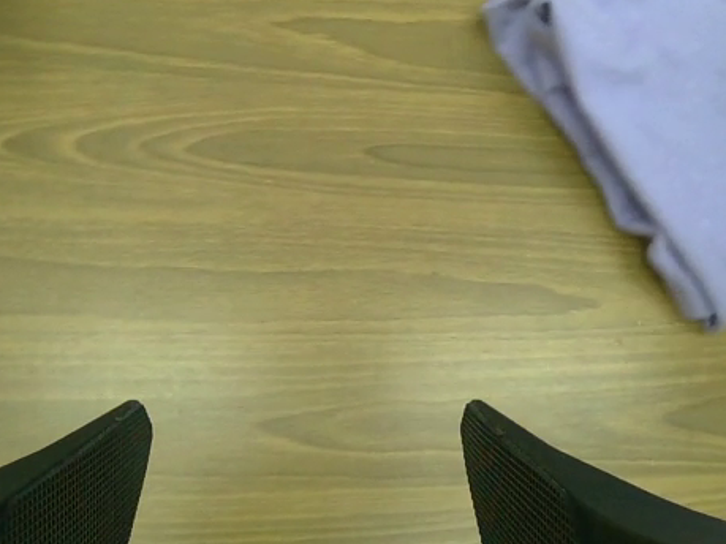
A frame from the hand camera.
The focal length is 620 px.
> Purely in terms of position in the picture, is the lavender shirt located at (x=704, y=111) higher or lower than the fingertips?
The lavender shirt located at (x=704, y=111) is higher in the picture.
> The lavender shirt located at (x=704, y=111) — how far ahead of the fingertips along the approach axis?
Looks like 23.6 centimetres.
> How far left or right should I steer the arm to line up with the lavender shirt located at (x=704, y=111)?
21.7 centimetres to the right, approximately.
